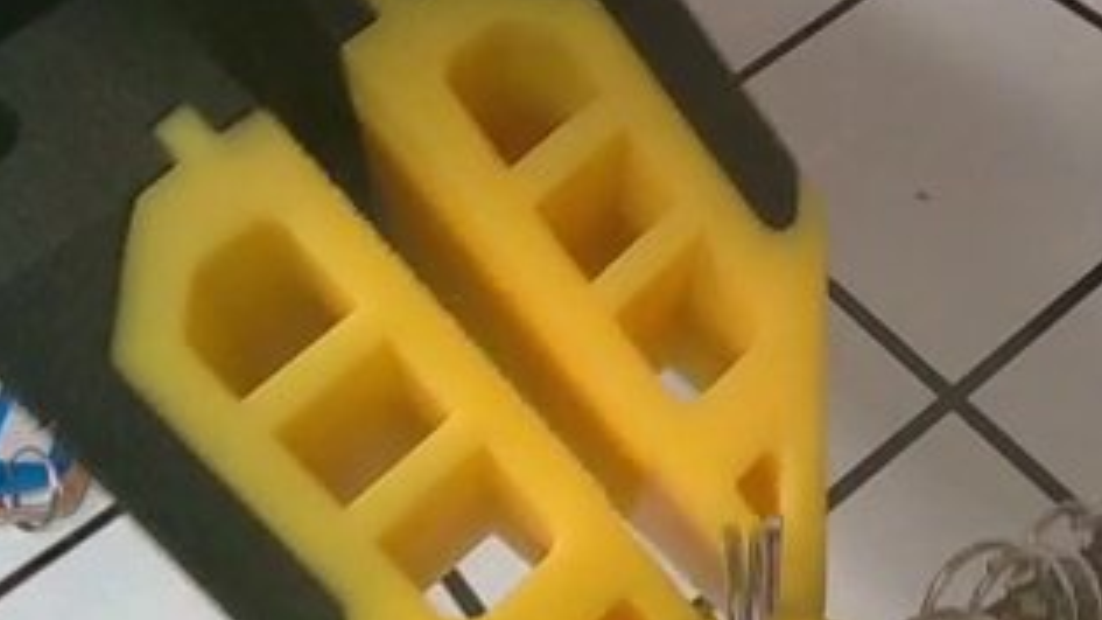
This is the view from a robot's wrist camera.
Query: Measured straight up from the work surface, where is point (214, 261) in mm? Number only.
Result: 175
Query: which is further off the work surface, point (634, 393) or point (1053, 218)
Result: point (634, 393)
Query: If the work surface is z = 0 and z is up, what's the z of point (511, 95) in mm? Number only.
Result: 168
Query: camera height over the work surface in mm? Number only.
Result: 253
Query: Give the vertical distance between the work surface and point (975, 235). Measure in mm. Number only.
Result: 0
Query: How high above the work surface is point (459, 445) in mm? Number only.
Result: 163
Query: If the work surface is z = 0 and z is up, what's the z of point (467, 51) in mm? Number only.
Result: 175
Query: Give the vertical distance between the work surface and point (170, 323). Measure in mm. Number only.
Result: 175
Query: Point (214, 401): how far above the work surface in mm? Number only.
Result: 171
